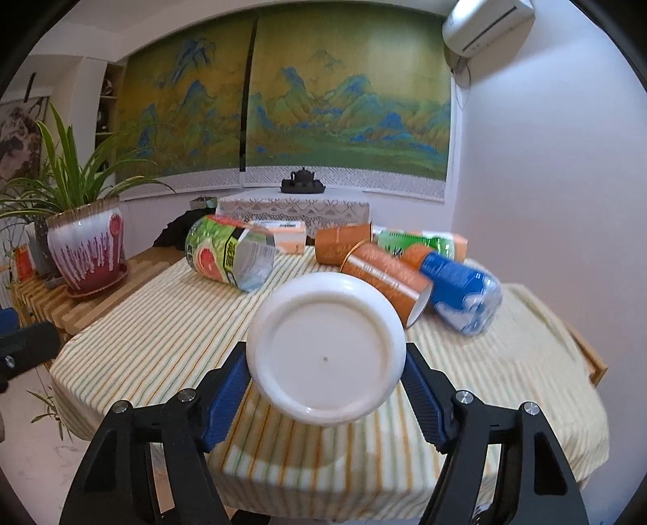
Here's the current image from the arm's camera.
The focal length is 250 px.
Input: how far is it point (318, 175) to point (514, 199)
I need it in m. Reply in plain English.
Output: Roughly 1.27 m.
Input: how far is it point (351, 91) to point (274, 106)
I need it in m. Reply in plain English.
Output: Roughly 0.56 m.
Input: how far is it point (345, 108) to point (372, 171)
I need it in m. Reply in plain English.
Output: Roughly 0.49 m.
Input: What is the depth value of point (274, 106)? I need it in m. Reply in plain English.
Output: Looks like 1.44 m.
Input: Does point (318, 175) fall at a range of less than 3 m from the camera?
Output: Yes
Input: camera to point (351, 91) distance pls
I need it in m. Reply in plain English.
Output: It's roughly 1.37 m from the lens.
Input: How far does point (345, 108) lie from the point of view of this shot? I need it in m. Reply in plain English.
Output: I'd say 1.43 m.
